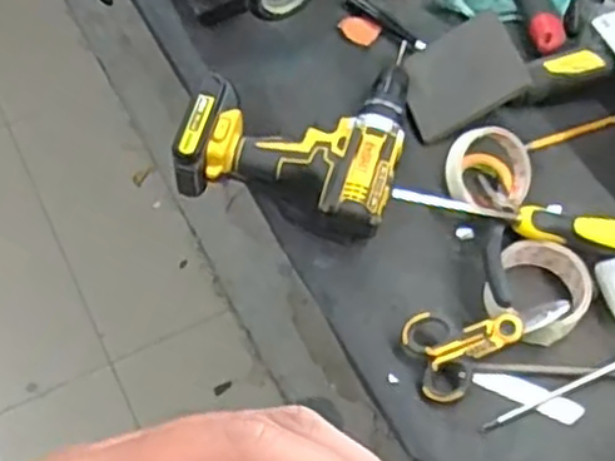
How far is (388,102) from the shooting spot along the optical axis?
33.75 inches

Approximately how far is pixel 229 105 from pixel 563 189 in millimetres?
347

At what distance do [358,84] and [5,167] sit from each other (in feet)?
3.53

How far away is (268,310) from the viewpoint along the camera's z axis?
1627 mm

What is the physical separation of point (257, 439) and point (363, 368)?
23.79 inches

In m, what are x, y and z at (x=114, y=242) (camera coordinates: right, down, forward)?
(-0.395, 0.024, 1.741)

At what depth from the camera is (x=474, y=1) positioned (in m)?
0.97

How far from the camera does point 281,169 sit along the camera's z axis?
0.83 meters

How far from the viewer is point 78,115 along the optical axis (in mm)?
1835

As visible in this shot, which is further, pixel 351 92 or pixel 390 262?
pixel 351 92

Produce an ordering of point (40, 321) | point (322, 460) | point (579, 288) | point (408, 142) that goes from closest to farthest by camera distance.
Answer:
point (322, 460), point (579, 288), point (408, 142), point (40, 321)

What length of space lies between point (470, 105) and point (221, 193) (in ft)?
2.97

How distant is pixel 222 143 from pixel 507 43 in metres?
0.32

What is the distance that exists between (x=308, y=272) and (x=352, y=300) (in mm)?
53

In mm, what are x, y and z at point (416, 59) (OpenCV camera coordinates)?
(117, -184, 920)

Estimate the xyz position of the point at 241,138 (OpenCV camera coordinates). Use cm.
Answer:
(-6.5, -9.0, 83.2)

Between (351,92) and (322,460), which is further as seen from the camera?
(351,92)

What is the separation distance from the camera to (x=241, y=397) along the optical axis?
156.1 centimetres

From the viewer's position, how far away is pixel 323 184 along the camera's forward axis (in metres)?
0.81

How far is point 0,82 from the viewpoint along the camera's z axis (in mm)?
1838

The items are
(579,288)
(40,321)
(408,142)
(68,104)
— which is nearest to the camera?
(579,288)

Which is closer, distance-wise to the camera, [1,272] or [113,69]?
[1,272]

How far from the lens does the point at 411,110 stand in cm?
89.0
